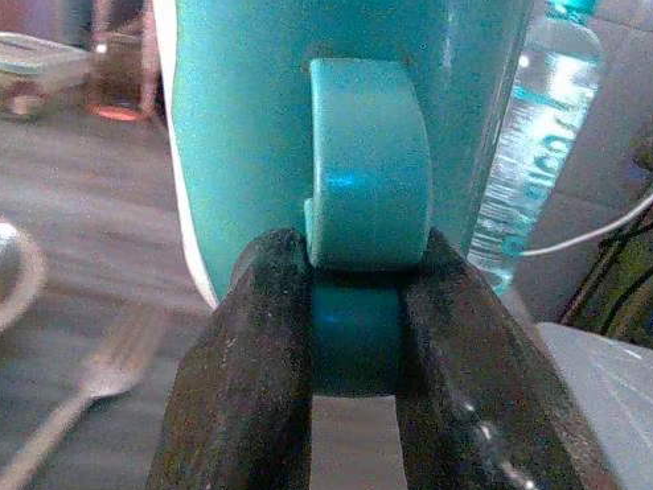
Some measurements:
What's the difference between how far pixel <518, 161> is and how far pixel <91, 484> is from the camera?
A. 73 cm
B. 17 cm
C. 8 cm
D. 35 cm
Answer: B. 17 cm
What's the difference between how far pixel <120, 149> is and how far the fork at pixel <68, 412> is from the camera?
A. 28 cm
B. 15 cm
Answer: A. 28 cm
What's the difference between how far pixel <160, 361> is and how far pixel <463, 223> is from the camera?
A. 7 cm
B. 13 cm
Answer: B. 13 cm
